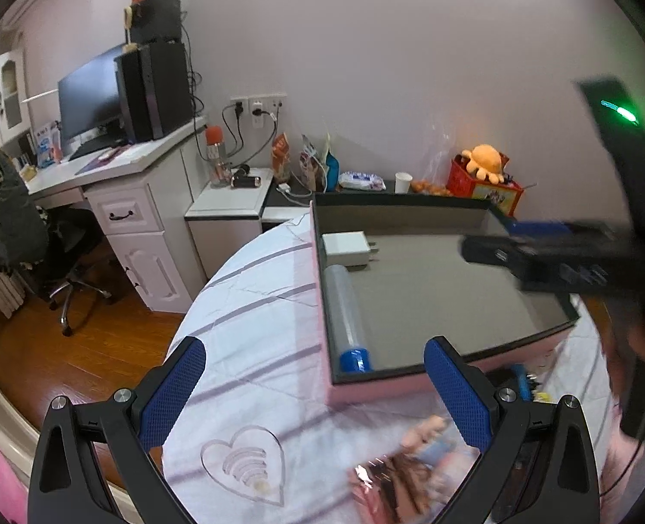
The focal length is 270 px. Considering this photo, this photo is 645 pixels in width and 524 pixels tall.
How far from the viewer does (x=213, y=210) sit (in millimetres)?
910

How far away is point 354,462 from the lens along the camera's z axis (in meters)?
0.15

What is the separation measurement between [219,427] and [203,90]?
1230 millimetres

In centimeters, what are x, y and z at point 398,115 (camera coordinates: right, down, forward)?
(32.9, -62.6, 97.8)

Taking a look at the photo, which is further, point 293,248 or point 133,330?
point 133,330

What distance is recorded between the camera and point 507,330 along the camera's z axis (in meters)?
0.24

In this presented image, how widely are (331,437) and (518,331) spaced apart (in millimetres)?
235

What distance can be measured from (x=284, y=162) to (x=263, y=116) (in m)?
0.23

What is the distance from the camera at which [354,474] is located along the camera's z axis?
5.07 inches

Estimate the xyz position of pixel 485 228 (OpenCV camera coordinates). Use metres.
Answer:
(0.258, -0.052, 0.362)

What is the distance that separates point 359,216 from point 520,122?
1273 mm

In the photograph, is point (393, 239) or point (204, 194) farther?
point (204, 194)

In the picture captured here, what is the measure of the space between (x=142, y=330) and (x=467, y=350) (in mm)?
1251

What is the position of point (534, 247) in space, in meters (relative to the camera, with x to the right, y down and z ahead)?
(0.103, -0.007, 0.098)

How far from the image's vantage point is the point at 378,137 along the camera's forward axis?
1052mm

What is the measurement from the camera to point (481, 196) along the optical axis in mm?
982

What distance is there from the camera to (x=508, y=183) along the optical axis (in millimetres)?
966

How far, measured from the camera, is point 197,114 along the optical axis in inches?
38.01

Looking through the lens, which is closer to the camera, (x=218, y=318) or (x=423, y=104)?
(x=218, y=318)

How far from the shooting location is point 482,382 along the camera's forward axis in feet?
0.23

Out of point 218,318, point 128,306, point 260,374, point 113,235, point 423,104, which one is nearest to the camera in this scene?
point 260,374

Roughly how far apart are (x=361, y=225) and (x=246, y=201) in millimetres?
706

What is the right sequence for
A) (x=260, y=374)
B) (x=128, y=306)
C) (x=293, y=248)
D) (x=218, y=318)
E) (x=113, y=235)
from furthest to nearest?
(x=128, y=306), (x=113, y=235), (x=293, y=248), (x=218, y=318), (x=260, y=374)
